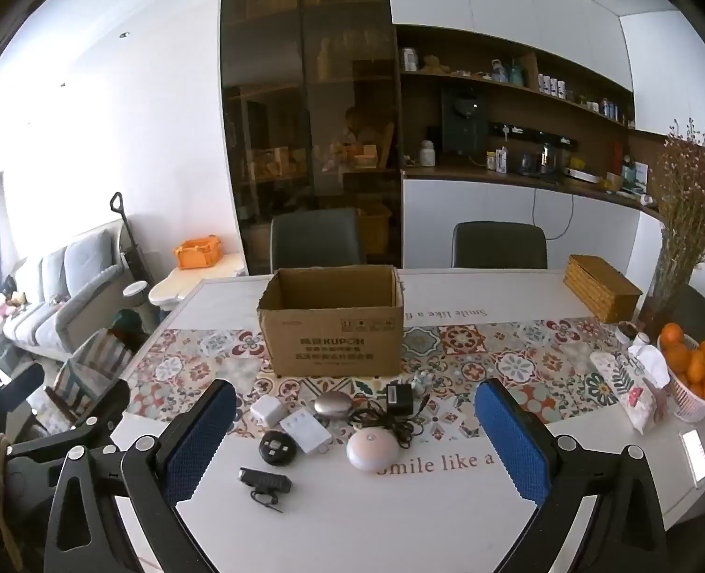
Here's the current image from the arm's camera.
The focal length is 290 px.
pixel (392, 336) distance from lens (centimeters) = 45
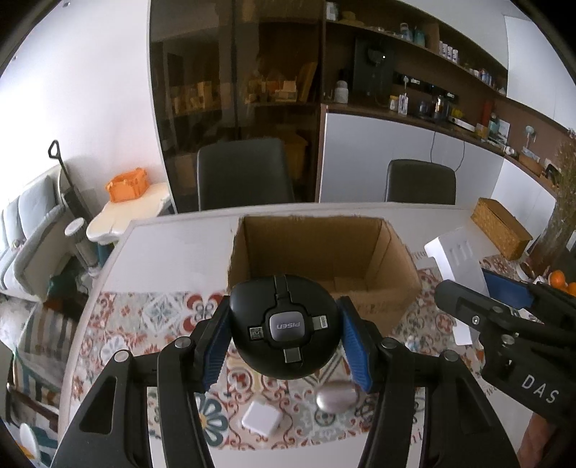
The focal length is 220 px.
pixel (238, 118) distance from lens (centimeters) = 100
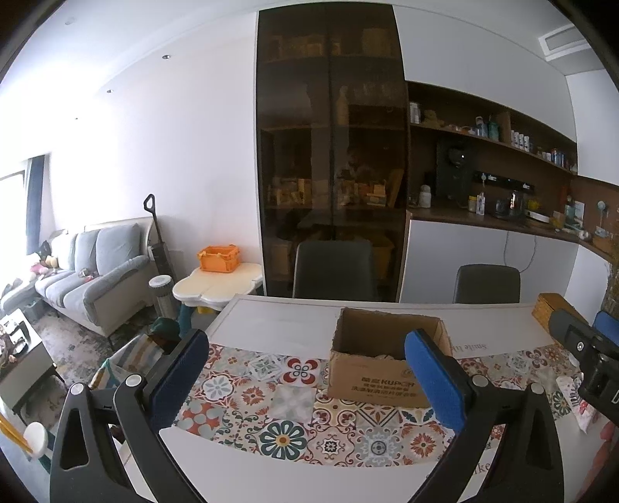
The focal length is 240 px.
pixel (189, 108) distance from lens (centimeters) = 150
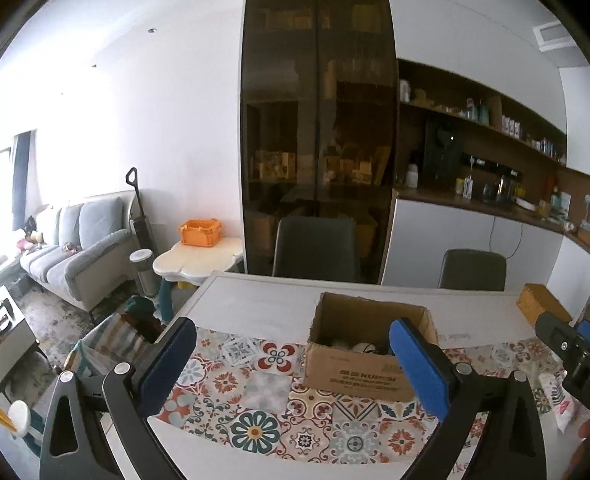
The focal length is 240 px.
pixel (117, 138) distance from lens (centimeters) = 165
